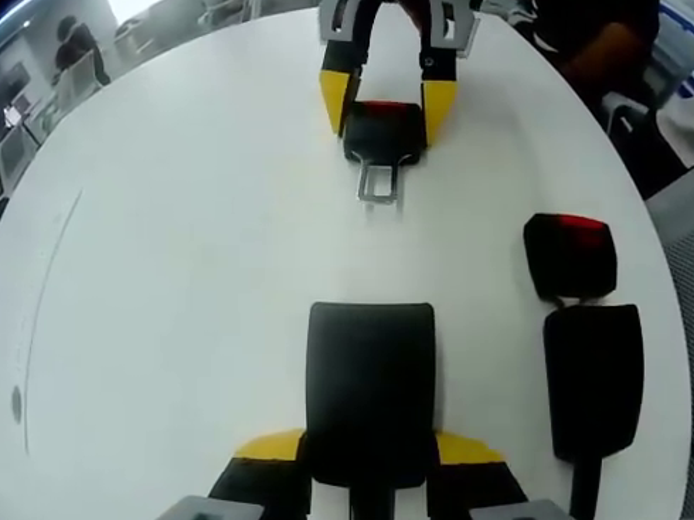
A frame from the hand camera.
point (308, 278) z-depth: 152 mm
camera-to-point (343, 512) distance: 100 mm
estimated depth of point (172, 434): 120 mm
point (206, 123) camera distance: 230 mm
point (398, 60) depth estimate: 253 mm
